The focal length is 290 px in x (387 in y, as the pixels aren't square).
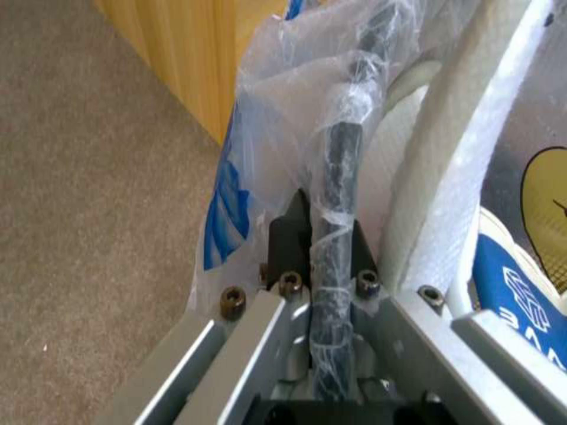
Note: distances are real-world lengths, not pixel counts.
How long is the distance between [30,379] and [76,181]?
0.684 ft

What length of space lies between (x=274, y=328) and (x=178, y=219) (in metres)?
0.385

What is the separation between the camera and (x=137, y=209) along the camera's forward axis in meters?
0.431

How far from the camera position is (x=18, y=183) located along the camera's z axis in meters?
0.421

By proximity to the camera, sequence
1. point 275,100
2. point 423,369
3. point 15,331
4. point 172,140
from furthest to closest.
point 172,140
point 15,331
point 275,100
point 423,369

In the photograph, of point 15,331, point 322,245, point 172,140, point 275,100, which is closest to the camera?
point 322,245

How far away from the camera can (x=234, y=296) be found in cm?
9.7

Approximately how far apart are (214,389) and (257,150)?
0.104m

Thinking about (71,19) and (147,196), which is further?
(71,19)

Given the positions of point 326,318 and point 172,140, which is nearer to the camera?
point 326,318

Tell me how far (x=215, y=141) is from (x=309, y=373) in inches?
17.12

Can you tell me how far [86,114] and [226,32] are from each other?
29.9cm

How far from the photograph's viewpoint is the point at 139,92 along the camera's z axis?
1.673 feet

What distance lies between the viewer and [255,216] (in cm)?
15.8

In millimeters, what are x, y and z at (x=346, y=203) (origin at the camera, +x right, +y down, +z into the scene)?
(22, -3, 99)

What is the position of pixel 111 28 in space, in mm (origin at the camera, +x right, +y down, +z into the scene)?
(-331, -270, 553)

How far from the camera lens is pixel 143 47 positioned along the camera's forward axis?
1.675ft

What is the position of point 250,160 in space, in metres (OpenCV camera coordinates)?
(-0.017, -0.022, 0.157)

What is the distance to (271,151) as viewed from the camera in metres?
0.150

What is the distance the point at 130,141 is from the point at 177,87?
104 millimetres

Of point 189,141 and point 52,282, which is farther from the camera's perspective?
point 189,141

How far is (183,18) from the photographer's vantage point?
38.0 cm

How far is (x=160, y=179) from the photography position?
45.5 centimetres
